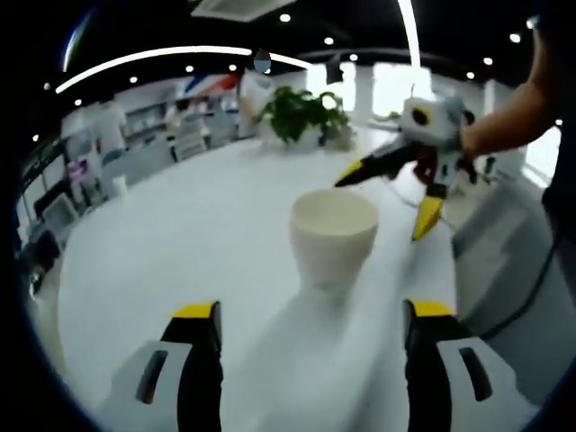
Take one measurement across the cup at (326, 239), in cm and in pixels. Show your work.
True size ≈ 6.8 cm
Opposite edges: (291, 231), (371, 250)
Apparent size = √((371 − 291)² + (250 − 231)²) = 82 px
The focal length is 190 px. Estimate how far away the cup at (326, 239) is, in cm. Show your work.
Depth = focal length × true size ÷ apparent size = 190 × 6.8 ÷ 82 = 15.8 cm
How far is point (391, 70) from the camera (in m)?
3.68
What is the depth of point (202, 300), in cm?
20.1
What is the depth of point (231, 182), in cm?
52.9
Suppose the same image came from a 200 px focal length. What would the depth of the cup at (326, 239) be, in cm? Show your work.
Depth = focal length × true size ÷ apparent size = 200 × 6.8 ÷ 82 = 16.6 cm
